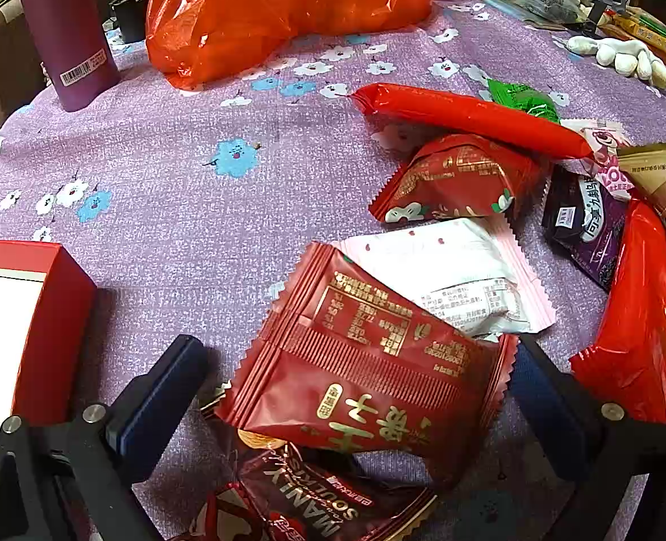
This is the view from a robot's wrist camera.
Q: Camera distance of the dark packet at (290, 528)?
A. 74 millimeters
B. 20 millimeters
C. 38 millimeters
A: A
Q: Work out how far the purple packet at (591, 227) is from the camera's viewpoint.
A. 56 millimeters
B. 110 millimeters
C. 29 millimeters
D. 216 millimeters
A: B
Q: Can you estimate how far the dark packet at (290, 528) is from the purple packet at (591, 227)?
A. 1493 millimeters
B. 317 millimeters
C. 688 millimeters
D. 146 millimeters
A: D
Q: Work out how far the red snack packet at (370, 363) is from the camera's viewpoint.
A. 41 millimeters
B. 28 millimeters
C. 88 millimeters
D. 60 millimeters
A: C
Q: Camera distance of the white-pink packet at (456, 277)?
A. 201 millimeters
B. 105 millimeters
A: B
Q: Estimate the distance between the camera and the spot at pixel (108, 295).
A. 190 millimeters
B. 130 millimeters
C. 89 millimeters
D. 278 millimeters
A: B
